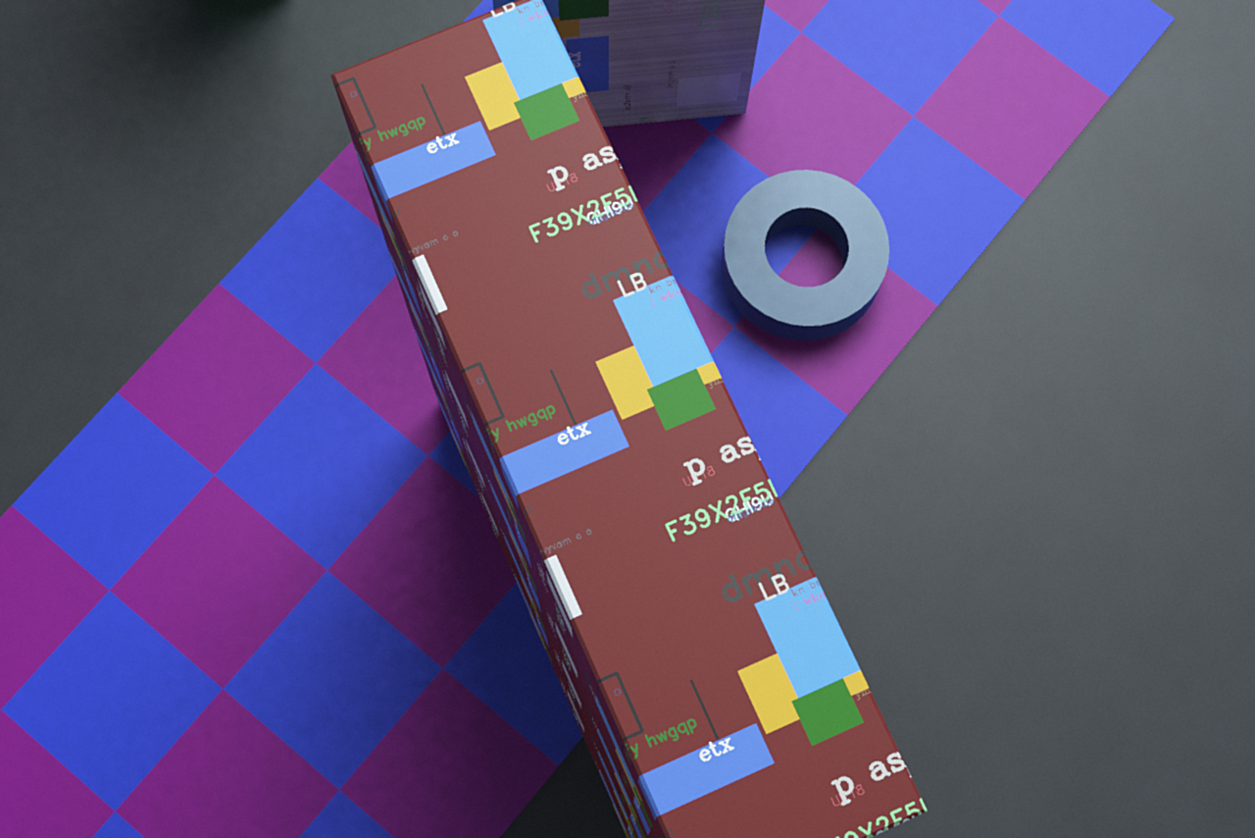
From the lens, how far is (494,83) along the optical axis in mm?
435

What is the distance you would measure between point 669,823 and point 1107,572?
0.354 metres

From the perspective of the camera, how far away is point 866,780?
395 mm

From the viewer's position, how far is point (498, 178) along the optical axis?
0.429 meters

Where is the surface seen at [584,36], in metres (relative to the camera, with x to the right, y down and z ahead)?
(-0.015, -0.135, 0.666)

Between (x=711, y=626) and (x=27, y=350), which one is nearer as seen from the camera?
(x=711, y=626)

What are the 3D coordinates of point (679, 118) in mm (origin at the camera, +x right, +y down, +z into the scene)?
(21, -118, 743)

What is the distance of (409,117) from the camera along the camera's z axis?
433 millimetres

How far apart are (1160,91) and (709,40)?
0.197 meters

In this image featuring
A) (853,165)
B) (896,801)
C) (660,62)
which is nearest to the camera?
(896,801)

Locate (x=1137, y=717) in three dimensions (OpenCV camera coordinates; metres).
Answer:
(0.186, 0.109, 0.688)

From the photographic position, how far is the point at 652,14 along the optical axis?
655 millimetres

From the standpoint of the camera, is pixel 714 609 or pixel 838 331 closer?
pixel 714 609

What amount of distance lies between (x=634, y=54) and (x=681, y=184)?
0.231 feet

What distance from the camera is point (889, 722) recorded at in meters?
0.687

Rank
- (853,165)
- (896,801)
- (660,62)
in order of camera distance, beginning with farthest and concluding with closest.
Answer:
(853,165), (660,62), (896,801)

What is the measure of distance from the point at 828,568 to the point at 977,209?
15.5 cm

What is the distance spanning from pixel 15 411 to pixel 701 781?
41.1 centimetres

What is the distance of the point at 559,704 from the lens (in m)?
0.686

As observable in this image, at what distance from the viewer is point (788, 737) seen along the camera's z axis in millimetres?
398

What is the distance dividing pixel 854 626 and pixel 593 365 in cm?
30.5

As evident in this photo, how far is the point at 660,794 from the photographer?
0.394 m

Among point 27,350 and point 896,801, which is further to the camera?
point 27,350
